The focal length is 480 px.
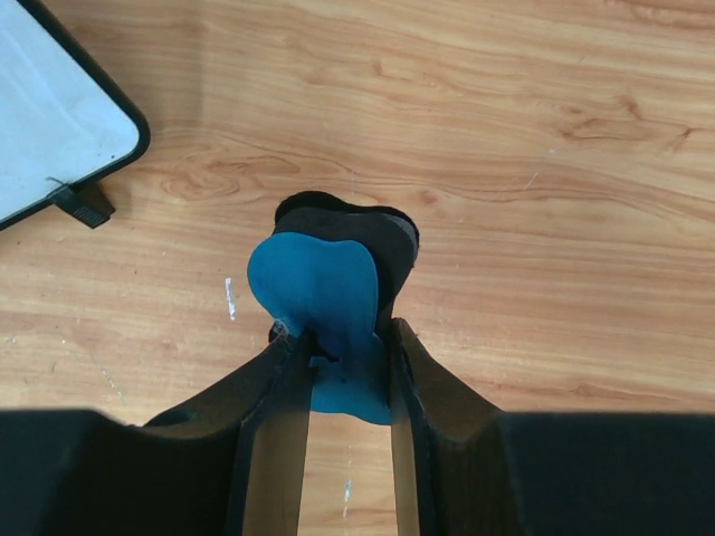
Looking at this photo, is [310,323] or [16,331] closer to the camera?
[310,323]

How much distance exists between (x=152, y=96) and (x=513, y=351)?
0.884 ft

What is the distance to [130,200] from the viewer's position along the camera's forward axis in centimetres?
29.0

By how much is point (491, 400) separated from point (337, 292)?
0.743 ft

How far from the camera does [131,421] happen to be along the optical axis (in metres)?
0.300

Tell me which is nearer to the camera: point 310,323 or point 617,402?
point 310,323

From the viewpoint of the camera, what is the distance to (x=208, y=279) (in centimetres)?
29.5

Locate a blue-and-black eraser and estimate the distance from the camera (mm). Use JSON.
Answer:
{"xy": [322, 293], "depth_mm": 113}

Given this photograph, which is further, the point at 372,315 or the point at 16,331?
the point at 16,331

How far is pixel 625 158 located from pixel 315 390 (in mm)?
264

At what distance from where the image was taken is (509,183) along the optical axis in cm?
29.5

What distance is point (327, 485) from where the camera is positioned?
30.6 centimetres

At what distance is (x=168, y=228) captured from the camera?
292mm

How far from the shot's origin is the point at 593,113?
292mm

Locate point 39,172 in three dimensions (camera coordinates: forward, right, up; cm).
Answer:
(24.3, -15.9, 4.8)

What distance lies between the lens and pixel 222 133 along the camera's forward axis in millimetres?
289

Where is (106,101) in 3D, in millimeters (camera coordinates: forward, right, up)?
(228, -118, 79)

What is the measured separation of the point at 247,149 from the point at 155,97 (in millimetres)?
61
